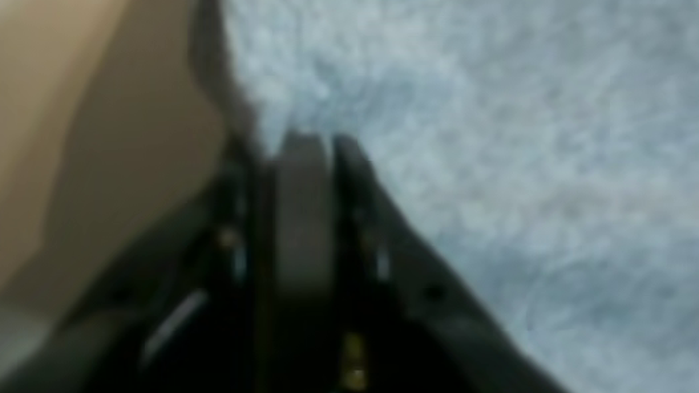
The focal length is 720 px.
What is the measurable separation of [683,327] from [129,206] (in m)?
0.128

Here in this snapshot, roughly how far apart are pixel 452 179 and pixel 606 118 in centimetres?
3.9

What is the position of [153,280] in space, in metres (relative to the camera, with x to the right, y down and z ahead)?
(-0.024, 0.010, 0.085)

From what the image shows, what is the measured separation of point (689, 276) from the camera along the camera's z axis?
164 mm

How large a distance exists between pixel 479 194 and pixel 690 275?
0.051 meters

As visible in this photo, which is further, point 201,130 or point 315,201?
point 201,130

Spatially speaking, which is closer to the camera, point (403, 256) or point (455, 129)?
point (403, 256)

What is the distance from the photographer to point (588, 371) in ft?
0.531

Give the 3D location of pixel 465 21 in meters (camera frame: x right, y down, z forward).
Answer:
(0.024, -0.037, 0.159)

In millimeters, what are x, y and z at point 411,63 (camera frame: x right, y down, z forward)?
(12, -28, 153)

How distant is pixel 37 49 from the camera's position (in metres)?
0.163

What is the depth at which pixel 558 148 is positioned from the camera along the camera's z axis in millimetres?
161

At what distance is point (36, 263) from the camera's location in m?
0.162

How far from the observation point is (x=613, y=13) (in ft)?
0.549

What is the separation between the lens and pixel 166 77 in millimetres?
167

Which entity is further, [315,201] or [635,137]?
[635,137]

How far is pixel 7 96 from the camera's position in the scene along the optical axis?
0.162 m

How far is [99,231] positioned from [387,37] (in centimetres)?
7.9

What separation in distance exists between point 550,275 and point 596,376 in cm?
2.7

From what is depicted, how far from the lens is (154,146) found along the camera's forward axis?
167mm

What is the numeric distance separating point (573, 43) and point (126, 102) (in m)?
0.102
